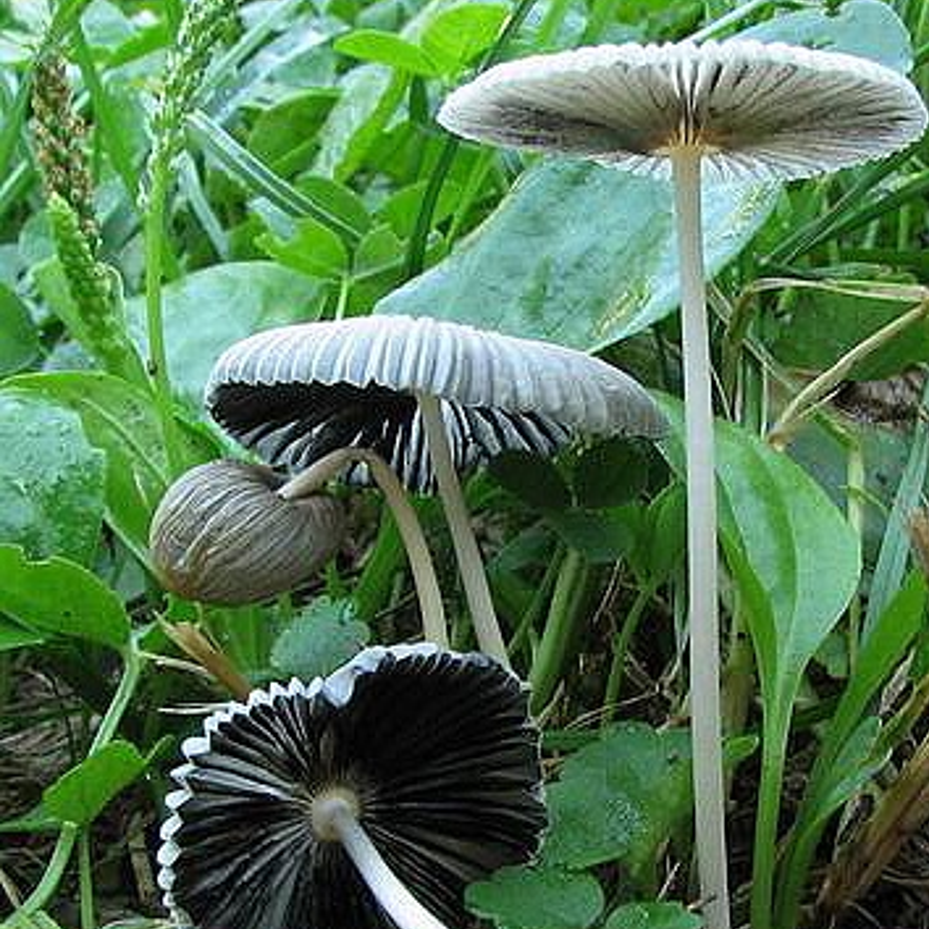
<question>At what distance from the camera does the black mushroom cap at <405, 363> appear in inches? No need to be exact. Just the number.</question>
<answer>9</answer>
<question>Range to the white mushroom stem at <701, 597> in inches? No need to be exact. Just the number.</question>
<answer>9</answer>
